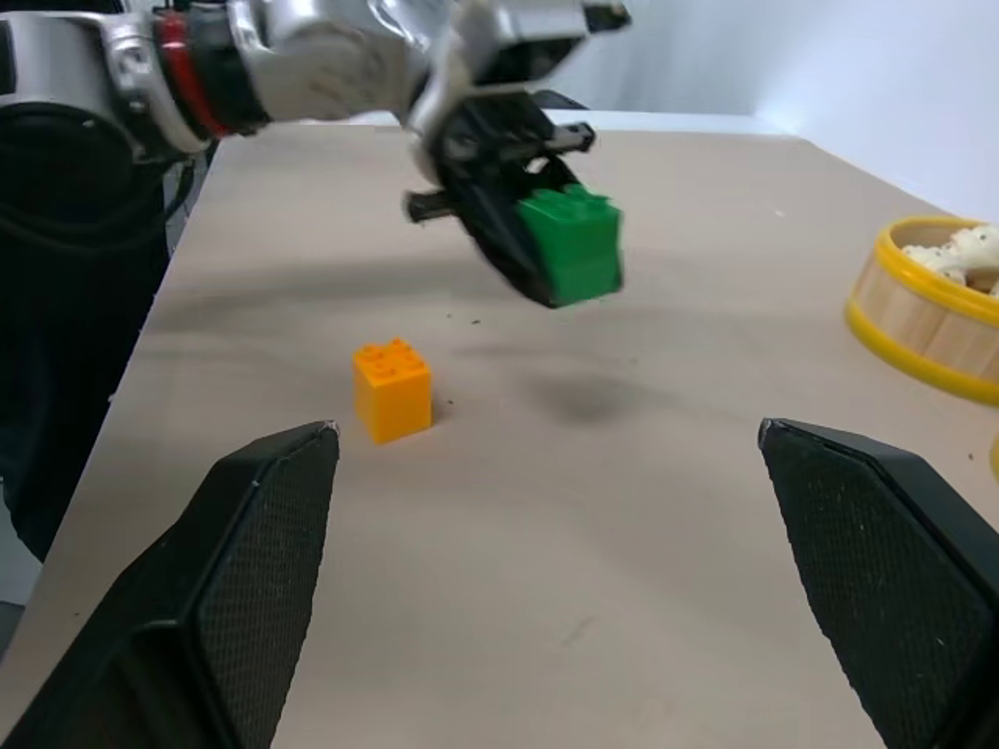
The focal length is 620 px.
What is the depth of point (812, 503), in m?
0.087
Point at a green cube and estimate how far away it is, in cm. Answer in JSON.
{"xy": [573, 225], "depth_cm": 26.4}
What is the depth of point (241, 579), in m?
0.066
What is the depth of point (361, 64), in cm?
28.1
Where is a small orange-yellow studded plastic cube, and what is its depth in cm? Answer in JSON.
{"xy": [391, 373], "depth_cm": 29.8}
